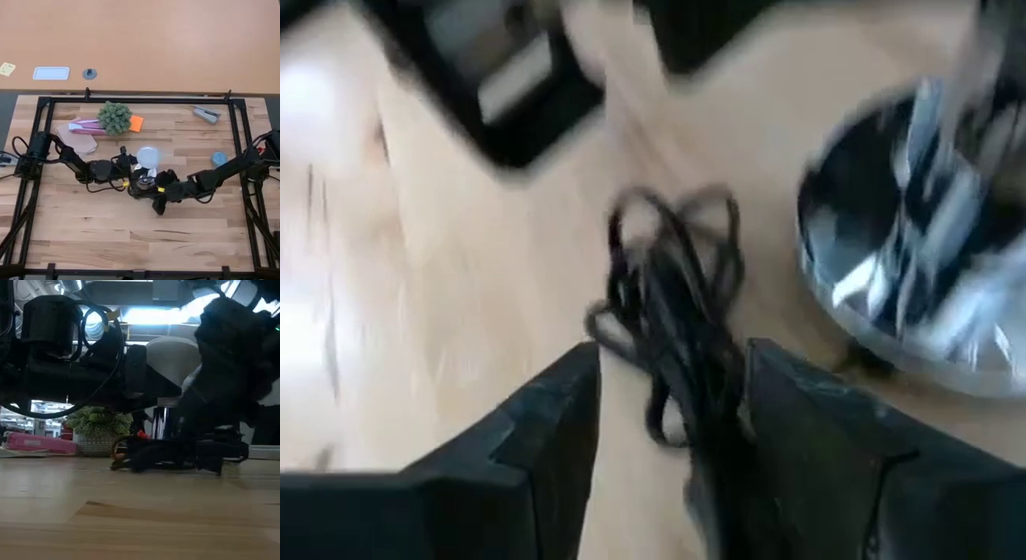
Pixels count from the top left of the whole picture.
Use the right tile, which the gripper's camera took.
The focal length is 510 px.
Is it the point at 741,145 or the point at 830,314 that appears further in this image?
the point at 741,145

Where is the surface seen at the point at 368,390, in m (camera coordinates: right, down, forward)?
(-0.119, 0.046, 0.205)

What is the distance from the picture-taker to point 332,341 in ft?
0.740

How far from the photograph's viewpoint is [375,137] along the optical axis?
11.42 inches

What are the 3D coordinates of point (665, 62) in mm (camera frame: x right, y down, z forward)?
(2, -42, 98)

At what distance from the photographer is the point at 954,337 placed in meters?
0.130

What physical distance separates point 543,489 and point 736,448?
8.9cm

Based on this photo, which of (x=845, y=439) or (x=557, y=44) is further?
(x=557, y=44)

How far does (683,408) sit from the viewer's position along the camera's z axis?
14.7cm

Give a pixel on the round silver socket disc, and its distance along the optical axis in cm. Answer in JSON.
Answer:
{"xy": [943, 296], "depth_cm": 13.2}

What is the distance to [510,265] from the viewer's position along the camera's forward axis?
21.1cm

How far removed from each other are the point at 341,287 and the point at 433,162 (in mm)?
77

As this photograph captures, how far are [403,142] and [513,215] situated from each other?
107 mm

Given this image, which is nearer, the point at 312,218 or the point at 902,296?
the point at 902,296

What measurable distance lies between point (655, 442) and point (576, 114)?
10.2cm

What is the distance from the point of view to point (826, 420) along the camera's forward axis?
0.074 meters

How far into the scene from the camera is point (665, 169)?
0.677 ft

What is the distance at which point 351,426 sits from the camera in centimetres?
20.0
